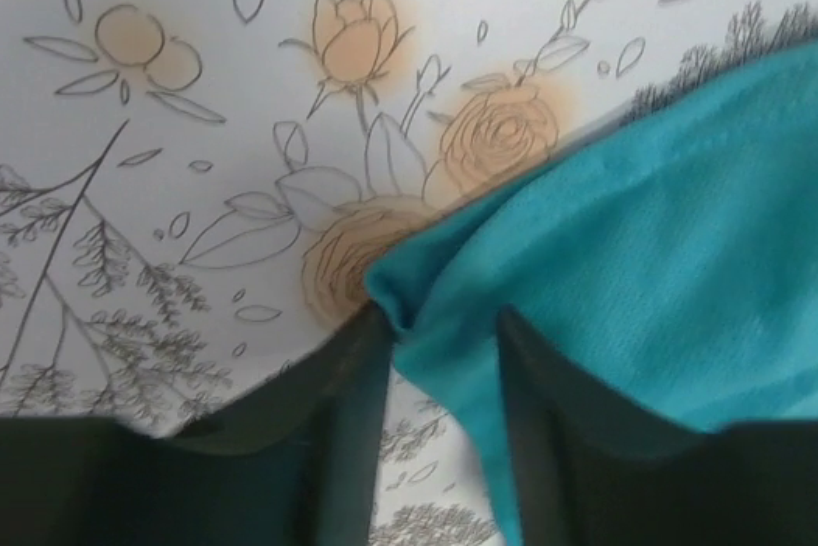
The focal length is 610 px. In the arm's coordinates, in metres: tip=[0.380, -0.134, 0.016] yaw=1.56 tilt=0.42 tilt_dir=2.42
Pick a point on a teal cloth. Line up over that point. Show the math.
Teal cloth: pixel (739, 259)
Going straight down, the gripper lands at: (439, 314)
Error right in the picture ≈ 0.072 m
Error up in the picture ≈ 0.013 m
Picture right, in the arm's axes = (cos(yaw), sin(yaw)) = (cos(1.56), sin(1.56)) = (0.011, 1.000)
Picture up, in the arm's axes = (-sin(yaw), cos(yaw)) = (-1.000, 0.011)
Move = error right · picture right + error up · picture up = 0.072 · (0.011, 1.000) + 0.013 · (-1.000, 0.011) = (-0.012, 0.072) m
New position = tip + move = (0.380, -0.134) + (-0.012, 0.072) = (0.368, -0.062) m
Distance to move = √((-0.012)² + 0.072²) = 0.073 m
Lined up before the move (within 0.02 m)? 0.073 ≥ 0.02, so no
